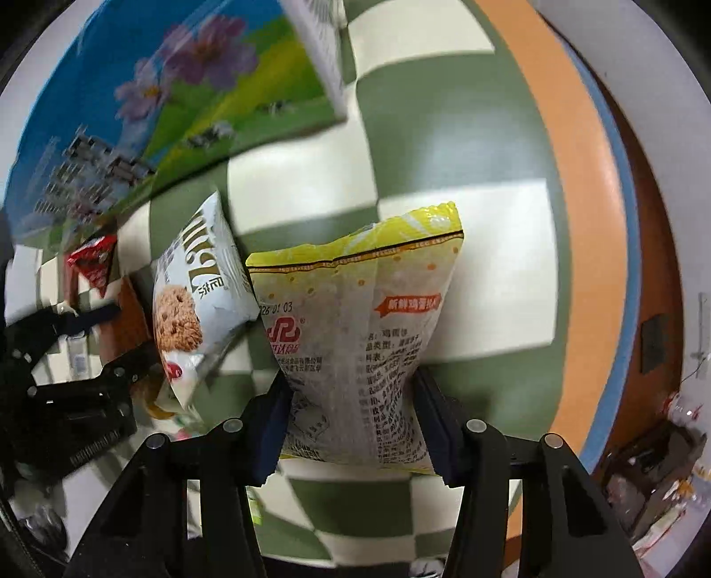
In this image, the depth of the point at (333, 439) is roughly 10 cm.
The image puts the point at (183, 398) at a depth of 12 cm.
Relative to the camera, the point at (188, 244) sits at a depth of 12 cm.
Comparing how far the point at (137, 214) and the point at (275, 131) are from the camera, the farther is the point at (137, 214).
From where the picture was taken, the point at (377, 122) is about 11 cm away.
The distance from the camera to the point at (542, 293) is 10 cm.
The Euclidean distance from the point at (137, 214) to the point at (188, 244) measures 9 cm.
